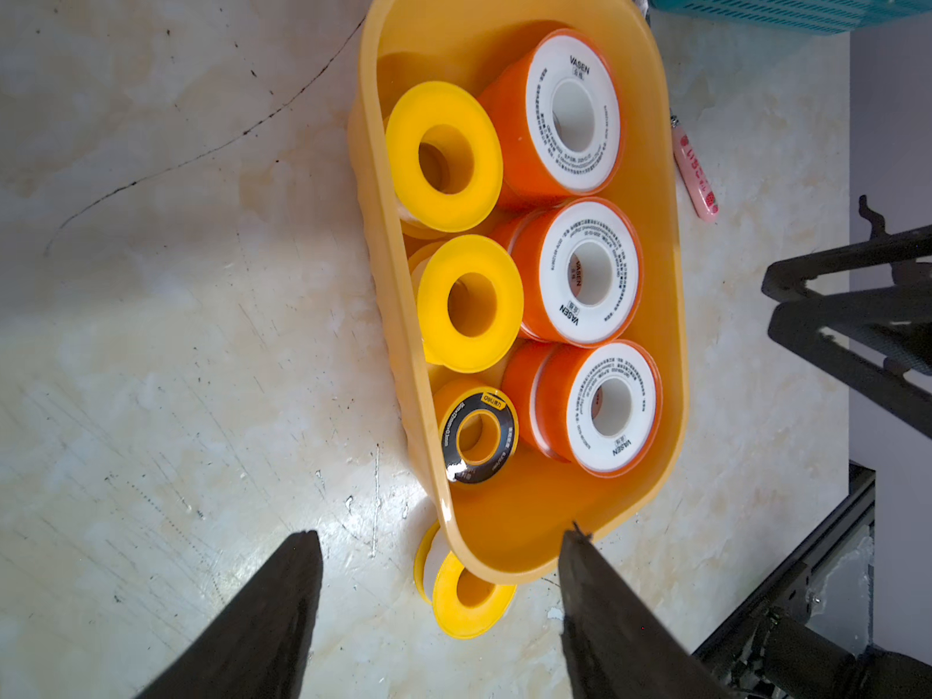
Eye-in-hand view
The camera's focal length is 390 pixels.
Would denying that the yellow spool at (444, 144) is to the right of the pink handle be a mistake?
no
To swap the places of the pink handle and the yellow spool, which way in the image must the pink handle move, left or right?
left
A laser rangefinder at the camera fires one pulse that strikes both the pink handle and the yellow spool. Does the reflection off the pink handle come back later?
yes
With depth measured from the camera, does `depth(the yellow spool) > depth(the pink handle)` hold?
no
